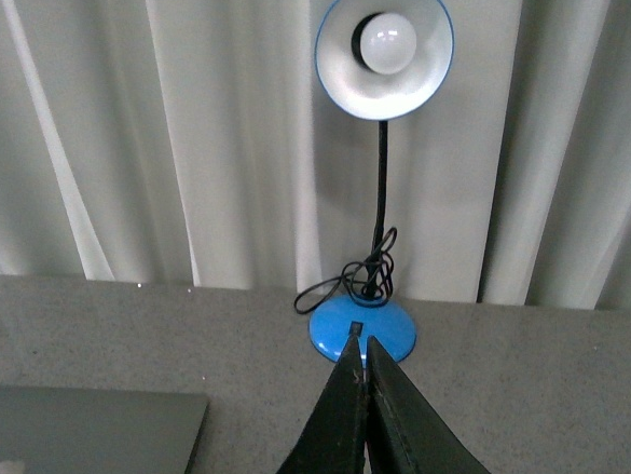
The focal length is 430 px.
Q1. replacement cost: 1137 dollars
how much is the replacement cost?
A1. 1137 dollars

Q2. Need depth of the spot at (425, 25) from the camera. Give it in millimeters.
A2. 358

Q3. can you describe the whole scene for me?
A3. a desk lamp with a blue base and a black pole stands on a speckled grey surface, with its black cord bundled around the pole. pale curtains hang behind it, and a flat dark grey panel sits at the lower left. black gripper fingers reach in from the bottom.

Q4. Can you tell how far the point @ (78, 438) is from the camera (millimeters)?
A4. 406

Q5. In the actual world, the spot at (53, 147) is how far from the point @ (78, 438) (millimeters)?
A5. 357

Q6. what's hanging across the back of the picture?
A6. a pale grey curtain

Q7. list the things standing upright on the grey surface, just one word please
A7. lamp

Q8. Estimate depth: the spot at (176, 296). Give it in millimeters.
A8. 633

